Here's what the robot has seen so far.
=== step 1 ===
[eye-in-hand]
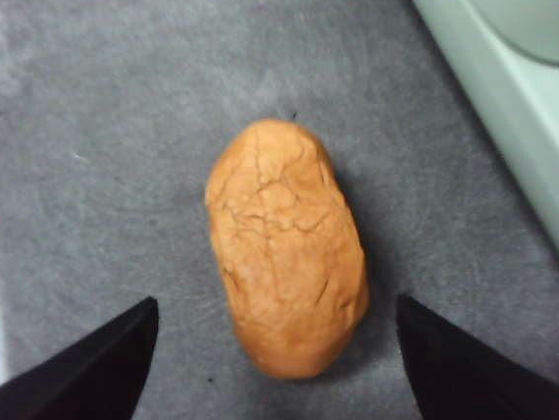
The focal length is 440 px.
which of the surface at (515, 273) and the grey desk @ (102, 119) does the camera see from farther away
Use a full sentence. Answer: Of the surface at (515, 273) and the grey desk @ (102, 119), the one with the larger depth is the grey desk @ (102, 119).
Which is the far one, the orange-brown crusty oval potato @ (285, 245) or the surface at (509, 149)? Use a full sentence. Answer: Between the orange-brown crusty oval potato @ (285, 245) and the surface at (509, 149), the more distant from the lens is the surface at (509, 149).
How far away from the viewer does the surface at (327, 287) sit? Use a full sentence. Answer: Judging by eye, the surface at (327, 287) is 0.134 metres from the camera.
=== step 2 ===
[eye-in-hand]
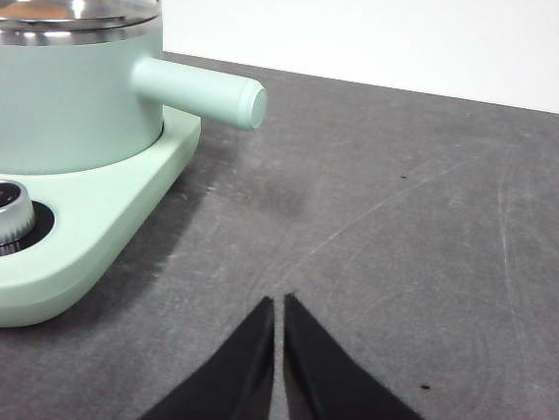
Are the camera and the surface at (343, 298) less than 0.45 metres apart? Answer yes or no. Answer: Yes.
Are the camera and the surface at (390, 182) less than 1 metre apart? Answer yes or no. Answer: Yes.
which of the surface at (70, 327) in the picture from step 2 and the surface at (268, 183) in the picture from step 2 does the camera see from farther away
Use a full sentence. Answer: Out of the surface at (70, 327) in the picture from step 2 and the surface at (268, 183) in the picture from step 2, the one further from the camera is the surface at (268, 183) in the picture from step 2.
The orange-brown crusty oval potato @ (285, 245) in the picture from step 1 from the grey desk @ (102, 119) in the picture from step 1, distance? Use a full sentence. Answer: The estimated distance from the grey desk @ (102, 119) in the picture from step 1 to the orange-brown crusty oval potato @ (285, 245) in the picture from step 1 is 0.124 metres.
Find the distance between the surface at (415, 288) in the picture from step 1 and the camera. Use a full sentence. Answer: Looking through the camera, the surface at (415, 288) in the picture from step 1 is about 0.178 metres away.
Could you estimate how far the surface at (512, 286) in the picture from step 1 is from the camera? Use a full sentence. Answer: From where the picture was taken, the surface at (512, 286) in the picture from step 1 is about 0.177 metres away.
